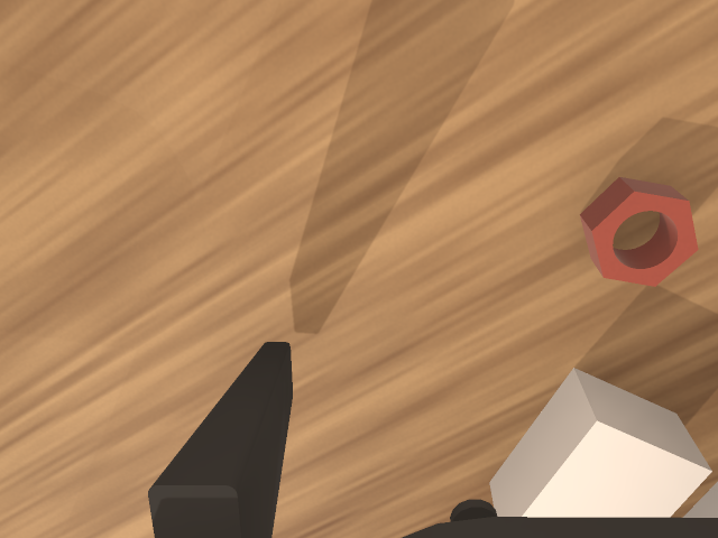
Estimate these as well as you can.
Tell me the distance from the viewpoint to the block seen at x=599, y=457. (in mm) Roughly is fine. Say it as you would aloud.
one hundred twenty-one millimetres
what is distance of the nut seen at x=656, y=250 to the camera
(in mm) Roughly is fine. Say it as you would aloud.
one hundred seventeen millimetres
What's the distance to point x=618, y=369 from the camera position? (in mm) Roughly is fine. Say it as you would aloud.
one hundred thirty-three millimetres
distance from camera to point x=432, y=427? (in mm) Roughly is fine. Say it as you would aloud.
one hundred forty-one millimetres
How much farther than point x=70, y=10 is point x=334, y=443 from the camera? (in mm) Roughly is fine. Say it as you would aloud.
thirty-five millimetres
What is the Euclidean distance between point x=82, y=410 and point x=131, y=91? (in mm) Roughly is fine. Say it as you would aloud.
seventy-two millimetres
